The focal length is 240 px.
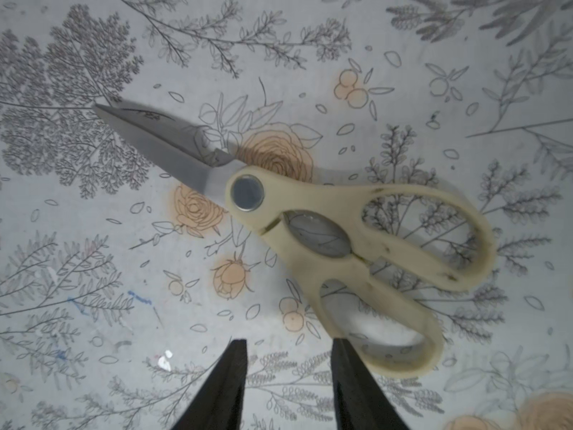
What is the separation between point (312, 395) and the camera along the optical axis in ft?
0.413

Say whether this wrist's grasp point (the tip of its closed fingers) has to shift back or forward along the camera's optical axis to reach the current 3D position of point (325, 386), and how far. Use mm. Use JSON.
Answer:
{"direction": "forward", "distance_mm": 30}

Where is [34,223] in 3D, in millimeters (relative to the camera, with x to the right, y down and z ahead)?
(-138, 4, 133)

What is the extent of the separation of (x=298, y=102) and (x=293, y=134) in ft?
0.046

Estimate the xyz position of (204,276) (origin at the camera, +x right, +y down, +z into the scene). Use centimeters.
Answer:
(-4.3, 3.0, 12.7)

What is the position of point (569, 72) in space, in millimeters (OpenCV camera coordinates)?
(126, -59, 105)

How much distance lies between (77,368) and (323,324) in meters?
0.140

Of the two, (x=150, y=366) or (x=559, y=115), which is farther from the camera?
(x=150, y=366)

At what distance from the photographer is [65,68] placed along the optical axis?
125 millimetres

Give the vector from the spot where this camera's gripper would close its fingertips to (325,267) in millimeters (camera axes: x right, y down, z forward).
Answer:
(17, -28, 18)

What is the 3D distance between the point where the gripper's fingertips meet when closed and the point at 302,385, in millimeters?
45

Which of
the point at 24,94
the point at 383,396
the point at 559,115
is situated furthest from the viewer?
the point at 24,94

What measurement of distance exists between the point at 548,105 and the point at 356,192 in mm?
94

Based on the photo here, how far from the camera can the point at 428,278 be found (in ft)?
0.358

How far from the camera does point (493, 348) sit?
117mm

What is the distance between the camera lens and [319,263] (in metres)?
0.113

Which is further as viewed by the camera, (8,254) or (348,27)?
(8,254)

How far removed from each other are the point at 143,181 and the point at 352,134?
108 mm

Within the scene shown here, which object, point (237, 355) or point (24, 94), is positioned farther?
point (24, 94)

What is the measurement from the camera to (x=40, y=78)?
127mm

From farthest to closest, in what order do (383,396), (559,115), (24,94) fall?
(24,94)
(559,115)
(383,396)

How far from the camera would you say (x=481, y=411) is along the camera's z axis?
0.390ft

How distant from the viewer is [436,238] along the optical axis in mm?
115

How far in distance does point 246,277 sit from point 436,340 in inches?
3.83

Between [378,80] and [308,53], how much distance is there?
0.035 m

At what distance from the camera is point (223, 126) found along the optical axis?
120mm

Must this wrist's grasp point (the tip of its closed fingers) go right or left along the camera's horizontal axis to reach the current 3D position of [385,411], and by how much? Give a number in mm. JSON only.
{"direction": "right", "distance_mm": 24}
